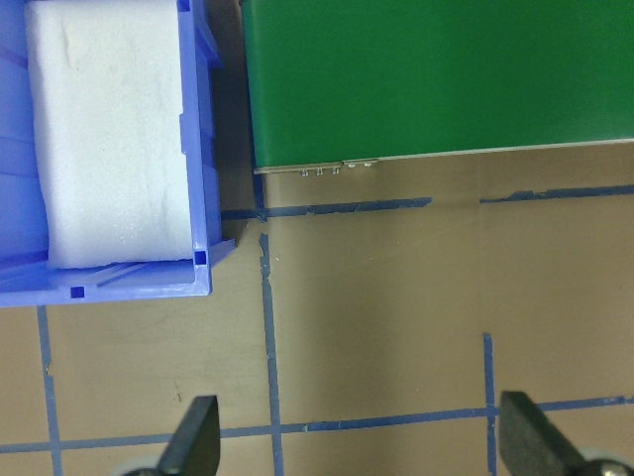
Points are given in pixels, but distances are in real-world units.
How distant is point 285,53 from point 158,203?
That's roughly 0.19 m.
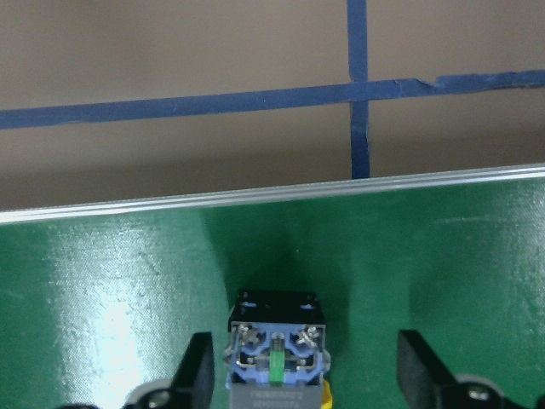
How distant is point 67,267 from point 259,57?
That's roughly 0.14 m.
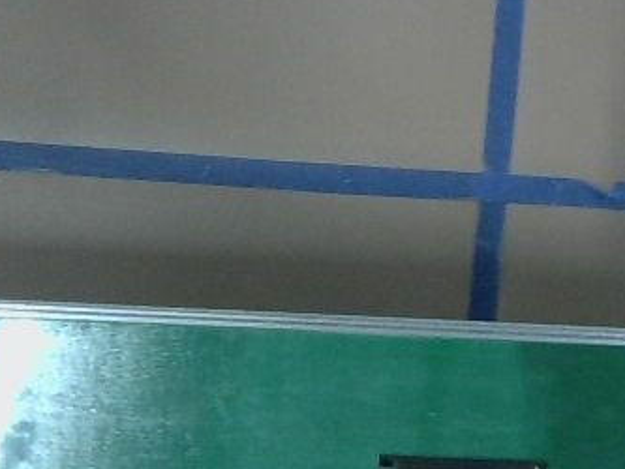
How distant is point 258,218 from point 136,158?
That's roughly 0.05 m.
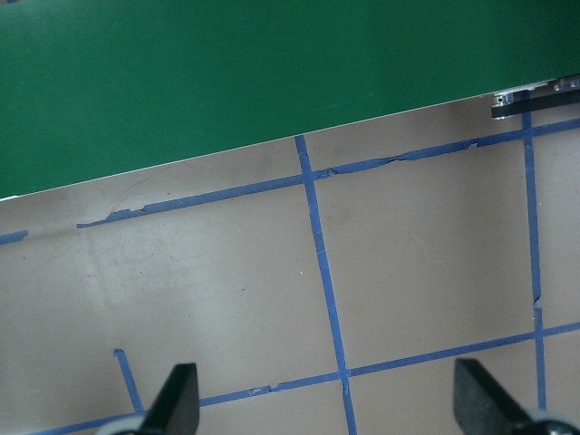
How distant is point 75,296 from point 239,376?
That's roughly 0.20 m.
